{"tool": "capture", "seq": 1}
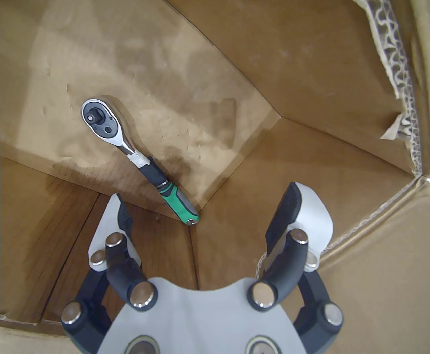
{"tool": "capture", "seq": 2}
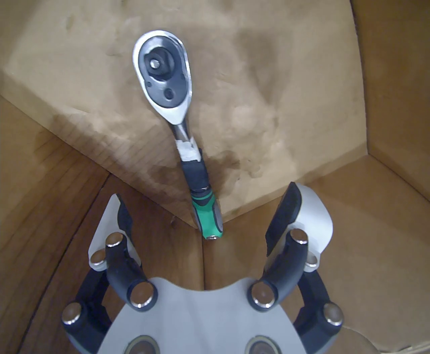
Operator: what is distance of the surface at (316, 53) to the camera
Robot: Approx. 10.2 centimetres
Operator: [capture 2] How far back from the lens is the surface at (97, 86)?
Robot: Approx. 10.8 centimetres
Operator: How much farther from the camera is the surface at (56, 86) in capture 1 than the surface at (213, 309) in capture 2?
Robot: 9.0 centimetres
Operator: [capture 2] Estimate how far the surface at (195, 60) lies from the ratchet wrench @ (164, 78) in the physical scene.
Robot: Approx. 2.8 centimetres
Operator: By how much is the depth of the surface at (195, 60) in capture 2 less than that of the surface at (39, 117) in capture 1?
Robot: 5.4 centimetres
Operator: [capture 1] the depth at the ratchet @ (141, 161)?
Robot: Approx. 18.8 centimetres
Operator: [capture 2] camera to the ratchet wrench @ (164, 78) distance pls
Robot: Approx. 9.1 centimetres
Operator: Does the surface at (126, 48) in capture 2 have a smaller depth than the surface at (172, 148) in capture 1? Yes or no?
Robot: Yes
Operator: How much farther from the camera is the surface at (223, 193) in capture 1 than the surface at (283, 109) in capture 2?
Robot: 11.6 centimetres
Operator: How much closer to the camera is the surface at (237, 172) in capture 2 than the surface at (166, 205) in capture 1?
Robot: 8.8 centimetres
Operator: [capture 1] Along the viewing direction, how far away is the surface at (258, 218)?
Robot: Approx. 17.5 centimetres
